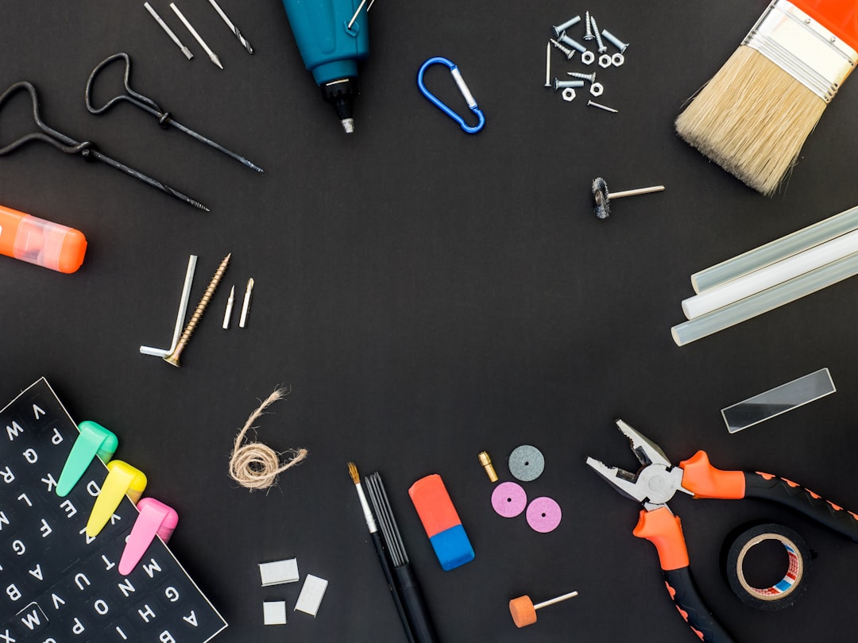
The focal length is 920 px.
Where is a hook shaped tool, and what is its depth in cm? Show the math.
Pixel: (149, 106)
Opposite edges: (91, 74), (259, 171)
Apparent size = √((259 − 91)² + (171 − 74)²) = 194 px
True size ≈ 10.9 cm
Depth = focal length × true size / apparent size = 920 × 10.9 / 194 = 51.7 cm
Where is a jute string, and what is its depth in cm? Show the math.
Pixel: (260, 454)
Opposite edges: (251, 489), (276, 388)
Apparent size = √((276 − 251)² + (489 − 388)²) = 104 px
True size ≈ 5.8 cm
Depth = focal length × true size / apparent size = 920 × 5.8 / 104 = 51.3 cm
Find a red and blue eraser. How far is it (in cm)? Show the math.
Pixel: (441, 522)
Opposite edges: (421, 478), (460, 566)
Apparent size = √((460 − 421)² + (566 − 478)²) = 96 px
True size ≈ 5.4 cm
Depth = focal length × true size / apparent size = 920 × 5.4 / 96 = 51.8 cm
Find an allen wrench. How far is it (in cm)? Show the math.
Pixel: (179, 317)
Opposite edges: (159, 356), (195, 255)
Apparent size = √((195 − 159)² + (356 − 255)²) = 107 px
True size ≈ 6.1 cm
Depth = focal length × true size / apparent size = 920 × 6.1 / 107 = 52.4 cm
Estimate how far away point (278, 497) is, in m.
0.524
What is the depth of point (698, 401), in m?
0.526
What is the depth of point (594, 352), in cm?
52.6
